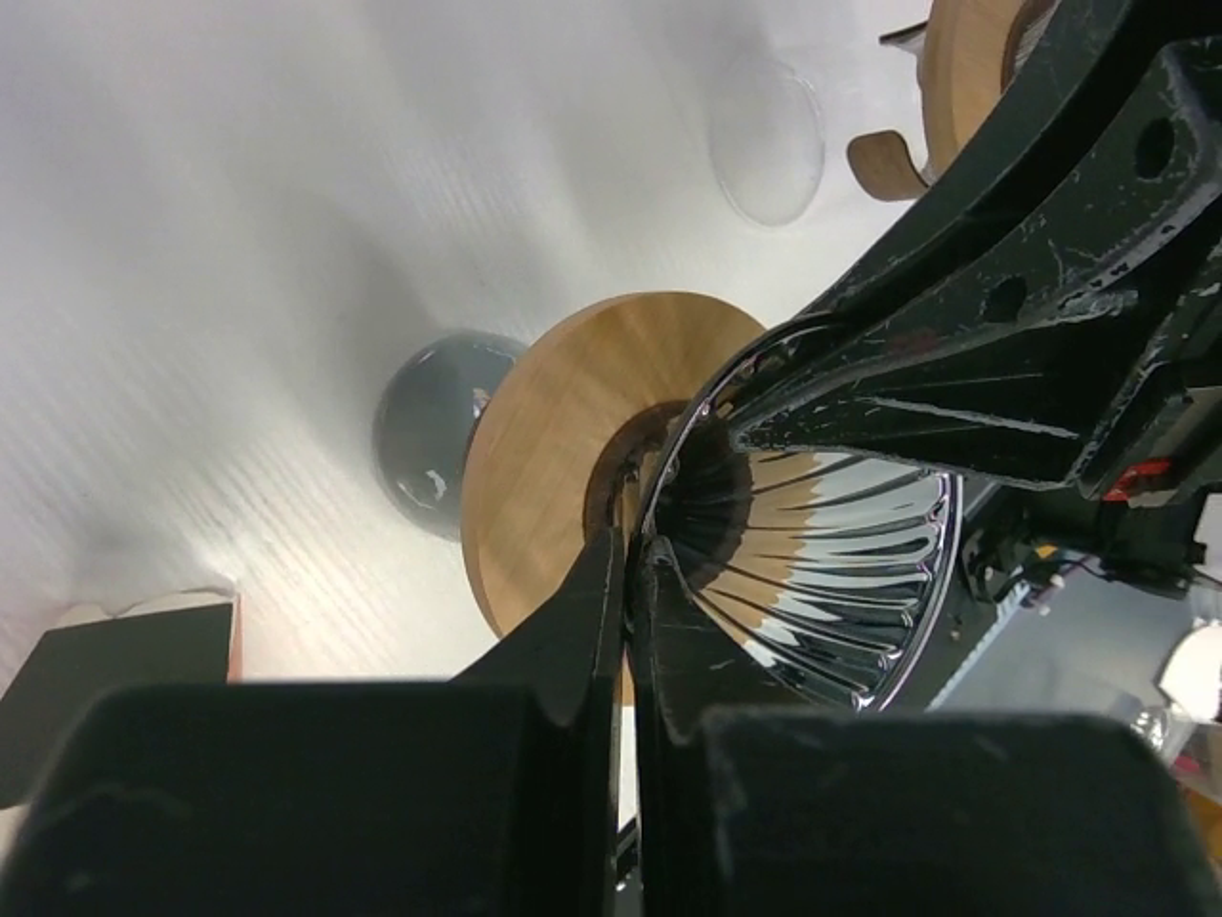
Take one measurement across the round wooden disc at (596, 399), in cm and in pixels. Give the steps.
Actual size: about 9.1 cm
Edge pixels: (466, 564), (682, 292)
Apparent size = sqrt((682 - 466)^2 + (564 - 292)^2) = 347 px
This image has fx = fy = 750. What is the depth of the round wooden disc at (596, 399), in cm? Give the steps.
Depth = focal length * actual size / apparent size = 750 * 9.1 / 347 = 19.7 cm
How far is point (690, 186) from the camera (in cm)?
36.8
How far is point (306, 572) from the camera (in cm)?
29.8
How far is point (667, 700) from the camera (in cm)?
7.1
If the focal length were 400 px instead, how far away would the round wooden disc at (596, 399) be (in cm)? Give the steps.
Depth = focal length * actual size / apparent size = 400 * 9.1 / 347 = 10.5 cm
